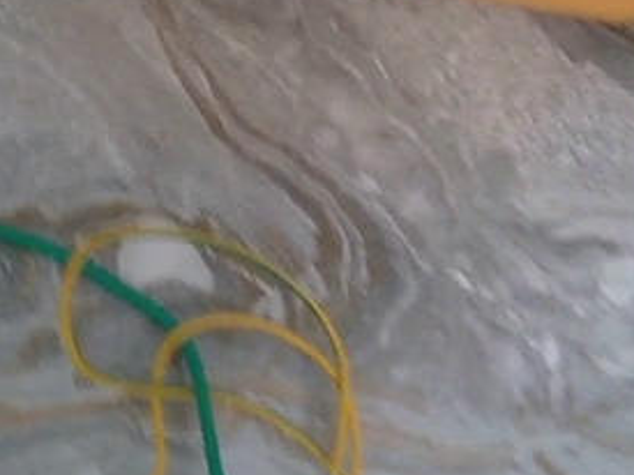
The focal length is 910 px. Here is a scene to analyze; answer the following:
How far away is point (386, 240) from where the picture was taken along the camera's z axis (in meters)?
0.226

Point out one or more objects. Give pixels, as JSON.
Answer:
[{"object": "looped yellow cable", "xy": [340, 404]}]

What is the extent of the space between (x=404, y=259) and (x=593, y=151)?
7.4 centimetres

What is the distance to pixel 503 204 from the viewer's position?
24.4 cm

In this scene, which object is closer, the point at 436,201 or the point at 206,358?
the point at 206,358

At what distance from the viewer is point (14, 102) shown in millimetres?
200

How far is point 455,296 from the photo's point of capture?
22.9 centimetres

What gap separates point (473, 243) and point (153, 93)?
8.9cm

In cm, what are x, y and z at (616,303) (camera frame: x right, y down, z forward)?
(8.2, 1.8, 24.9)

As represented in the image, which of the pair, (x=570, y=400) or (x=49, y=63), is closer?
(x=49, y=63)

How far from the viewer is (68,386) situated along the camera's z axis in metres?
0.185

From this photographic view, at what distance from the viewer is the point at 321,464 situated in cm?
20.1

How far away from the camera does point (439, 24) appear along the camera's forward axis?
255 millimetres

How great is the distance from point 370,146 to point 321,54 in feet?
0.087

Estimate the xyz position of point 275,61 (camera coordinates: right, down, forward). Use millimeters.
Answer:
(-10, -43, 230)

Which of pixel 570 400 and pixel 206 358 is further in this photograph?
pixel 570 400

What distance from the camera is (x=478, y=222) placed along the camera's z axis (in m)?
0.239
